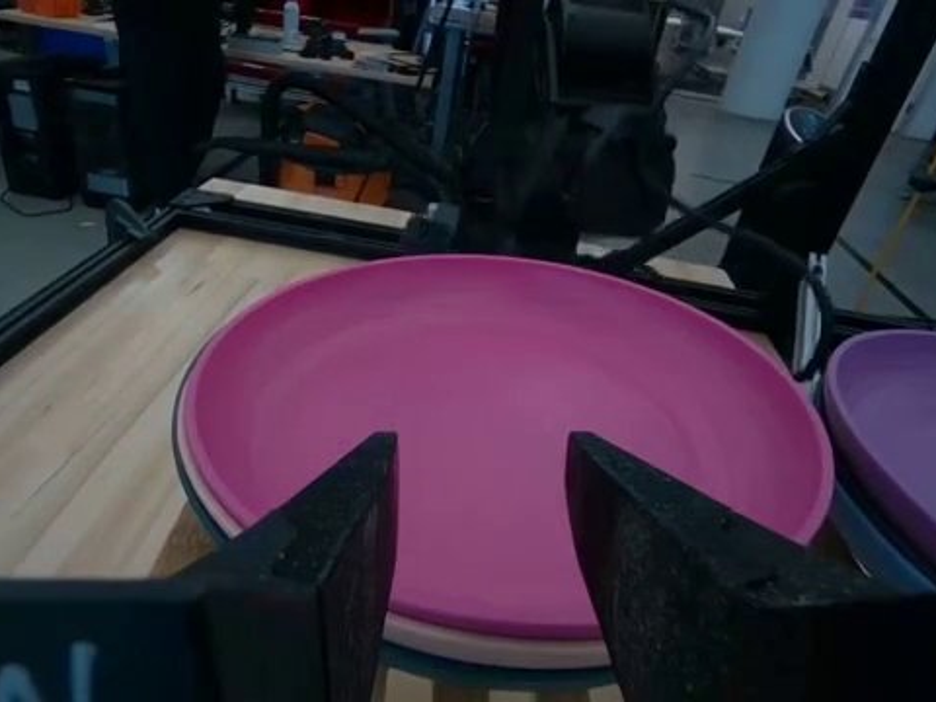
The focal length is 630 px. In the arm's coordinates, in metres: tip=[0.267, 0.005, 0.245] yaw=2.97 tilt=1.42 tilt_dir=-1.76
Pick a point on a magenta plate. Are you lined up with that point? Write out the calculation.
Magenta plate: at (511, 422)
Going straight down, the gripper lands at: (446, 658)
Gap right in the image: about 0.027 m
Gap up in the image: about 0.107 m
Image right, in the arm's axes = (cos(yaw), sin(yaw)) = (cos(2.97), sin(2.97)) = (-0.985, 0.171)
Image up, in the arm's axes = (-sin(yaw), cos(yaw)) = (-0.171, -0.985)
Move = gap right * image right + gap up * image up = 0.027 * (-0.985, 0.171) + 0.107 * (-0.171, -0.985) = (-0.045, -0.101) m
Goal = tip + move = (0.267, 0.005) + (-0.045, -0.101) = (0.222, -0.096) m
Distance to move = sqrt((-0.045)^2 + (-0.101)^2) = 0.111 m
Lined up (within 0.02 m)? 0.111 >= 0.02, so no
